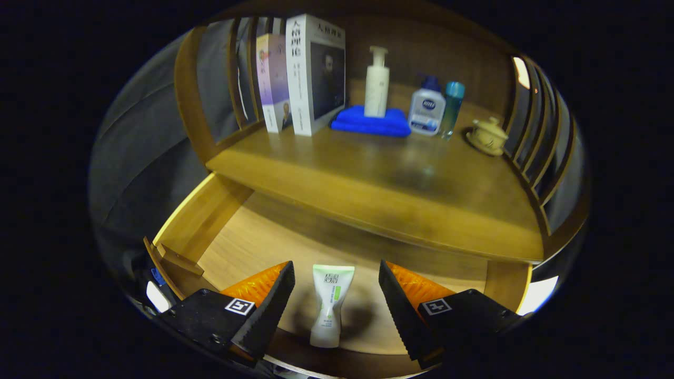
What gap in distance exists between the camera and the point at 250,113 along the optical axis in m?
0.27

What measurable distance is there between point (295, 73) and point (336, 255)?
12.26 inches

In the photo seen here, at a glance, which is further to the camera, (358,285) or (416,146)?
(416,146)

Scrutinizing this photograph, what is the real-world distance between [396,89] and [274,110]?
27.7 centimetres

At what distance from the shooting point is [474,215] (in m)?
0.14

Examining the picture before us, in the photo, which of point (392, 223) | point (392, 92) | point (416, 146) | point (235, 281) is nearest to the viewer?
point (392, 223)

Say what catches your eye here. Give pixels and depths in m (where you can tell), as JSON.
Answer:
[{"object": "polished countertop", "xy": [400, 179], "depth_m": 0.185}, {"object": "pump bottle", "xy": [377, 81], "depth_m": 0.239}, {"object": "pulled-out drawer", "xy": [210, 221], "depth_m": 0.228}, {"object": "folded cloth", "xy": [371, 123], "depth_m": 0.263}, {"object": "lidded cup", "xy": [488, 136]}, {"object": "tube", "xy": [329, 308]}]

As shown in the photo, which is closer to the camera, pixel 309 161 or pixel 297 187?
pixel 297 187

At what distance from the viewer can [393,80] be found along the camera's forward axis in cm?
29.5

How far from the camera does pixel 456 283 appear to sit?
18.3 cm

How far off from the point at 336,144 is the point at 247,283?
0.22 m

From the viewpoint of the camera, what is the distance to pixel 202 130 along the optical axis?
185 mm

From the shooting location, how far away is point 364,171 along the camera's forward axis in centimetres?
19.5

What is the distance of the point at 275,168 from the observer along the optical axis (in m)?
0.20

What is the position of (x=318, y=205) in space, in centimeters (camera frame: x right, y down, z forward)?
(-2.2, 1.0, 15.9)

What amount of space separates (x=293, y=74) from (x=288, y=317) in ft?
1.27

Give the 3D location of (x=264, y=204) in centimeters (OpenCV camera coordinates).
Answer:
(-14.2, 1.7, 29.4)

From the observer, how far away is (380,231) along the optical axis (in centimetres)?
14.3
